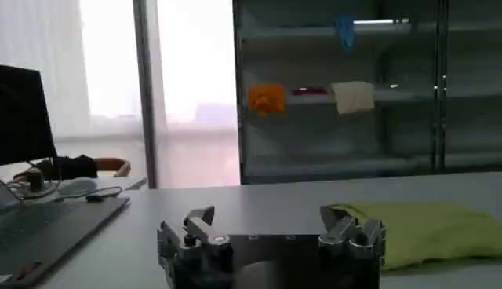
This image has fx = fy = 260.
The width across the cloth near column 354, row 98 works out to 19.5 cm.
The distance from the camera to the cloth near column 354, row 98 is 130.7 cm.
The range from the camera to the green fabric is 41.2 cm.
